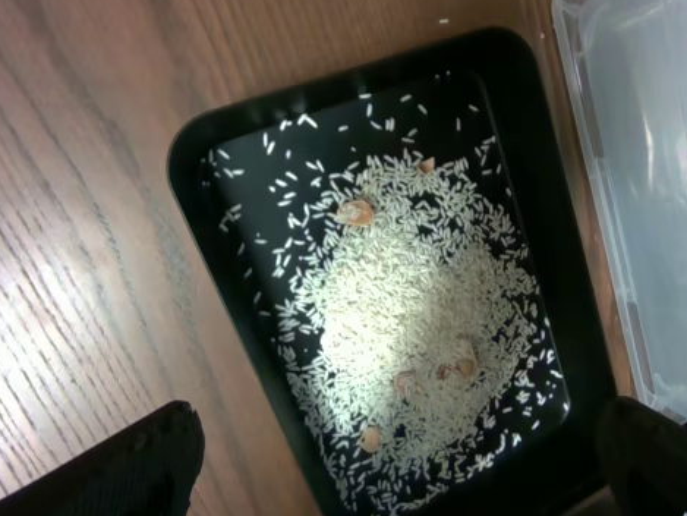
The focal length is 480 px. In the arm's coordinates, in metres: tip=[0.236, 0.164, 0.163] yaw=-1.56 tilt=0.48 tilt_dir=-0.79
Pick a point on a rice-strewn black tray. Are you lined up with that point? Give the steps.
Rice-strewn black tray: at (469, 78)
Spot straight below the gripper: (282, 276)
Offset right in the picture ~ 0.109 m
Offset up in the picture ~ 0.113 m
Picture right, in the arm's axes = (cos(yaw), sin(yaw)) = (cos(-1.56), sin(-1.56)) = (0.011, -1.000)
Picture up, in the arm's axes = (-sin(yaw), cos(yaw)) = (1.000, 0.011)
Move = offset right * picture right + offset up * picture up = 0.109 * (0.011, -1.000) + 0.113 * (1.000, 0.011) = (0.114, -0.108) m
Goal = tip + move = (0.236, 0.164) + (0.114, -0.108) = (0.350, 0.056) m
Distance to move = sqrt(0.114**2 + (-0.108)**2) = 0.157 m
Lined up (within 0.02 m)? 0.157 >= 0.02, so no
